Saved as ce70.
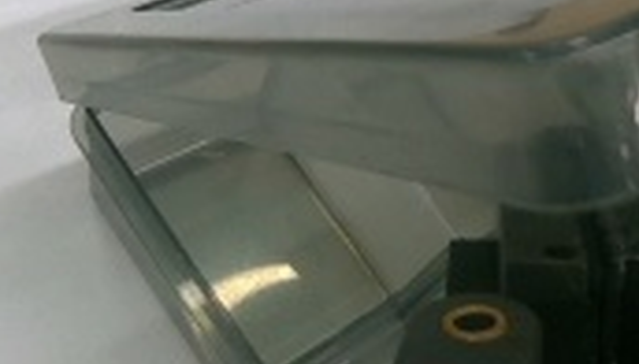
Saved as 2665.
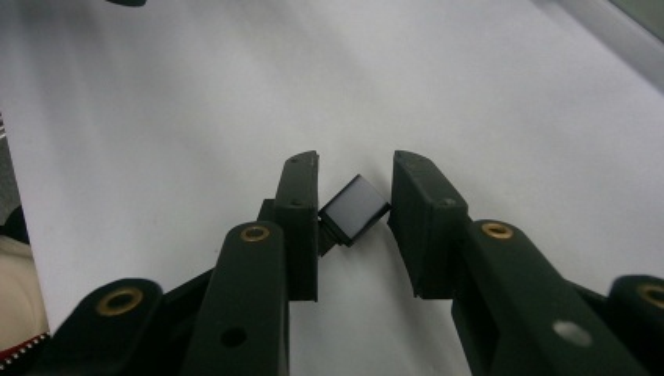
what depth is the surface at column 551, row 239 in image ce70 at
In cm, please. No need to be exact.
around 8 centimetres

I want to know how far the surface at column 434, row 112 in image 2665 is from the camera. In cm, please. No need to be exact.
around 13 centimetres

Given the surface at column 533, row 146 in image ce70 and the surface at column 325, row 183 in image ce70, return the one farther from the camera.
the surface at column 325, row 183 in image ce70

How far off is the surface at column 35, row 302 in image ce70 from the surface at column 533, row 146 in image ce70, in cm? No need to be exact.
around 14 centimetres

